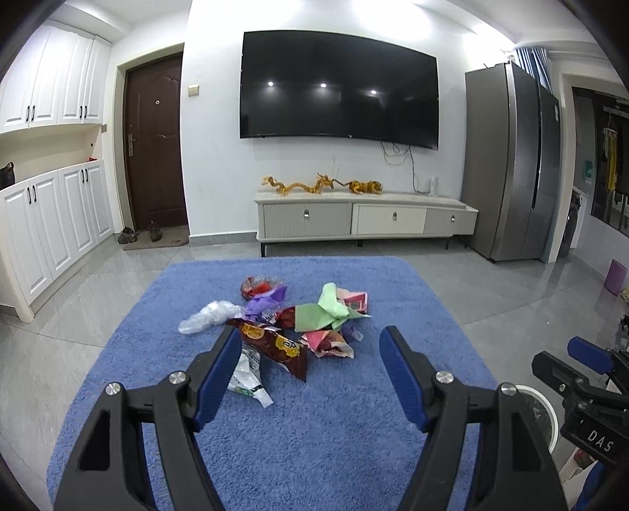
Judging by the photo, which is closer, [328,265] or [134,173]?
[328,265]

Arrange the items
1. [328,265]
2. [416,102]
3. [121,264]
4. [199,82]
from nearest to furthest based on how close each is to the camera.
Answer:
[328,265], [199,82], [416,102], [121,264]

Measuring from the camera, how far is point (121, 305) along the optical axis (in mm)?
1107

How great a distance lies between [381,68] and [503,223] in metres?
1.510

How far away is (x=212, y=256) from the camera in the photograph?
1652 millimetres

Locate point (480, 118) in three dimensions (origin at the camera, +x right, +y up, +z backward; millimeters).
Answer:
(1454, 1259, -1394)

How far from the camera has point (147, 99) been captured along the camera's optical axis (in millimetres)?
1601

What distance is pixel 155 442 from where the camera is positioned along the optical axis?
163 mm

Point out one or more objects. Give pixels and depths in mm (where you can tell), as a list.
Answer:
- blue rug (315, 432): 200 mm
- TV cabinet (366, 220): 1607 mm
- white crumpled wrapper (247, 374): 240 mm
- small purple bin (616, 275)
- grey fridge (511, 165)
- dark red snack wrapper (274, 348): 261 mm

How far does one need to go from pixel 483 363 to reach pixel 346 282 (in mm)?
289

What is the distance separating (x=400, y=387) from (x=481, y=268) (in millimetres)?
1911

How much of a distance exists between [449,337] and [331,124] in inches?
63.00

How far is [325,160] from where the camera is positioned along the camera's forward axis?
1652 millimetres

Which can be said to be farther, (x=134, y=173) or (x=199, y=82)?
(x=134, y=173)

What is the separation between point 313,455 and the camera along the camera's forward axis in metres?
0.177

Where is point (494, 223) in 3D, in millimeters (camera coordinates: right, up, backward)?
(1494, 334, -1526)

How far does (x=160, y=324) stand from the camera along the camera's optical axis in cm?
33.8

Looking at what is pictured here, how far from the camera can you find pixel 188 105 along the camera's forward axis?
4.304ft
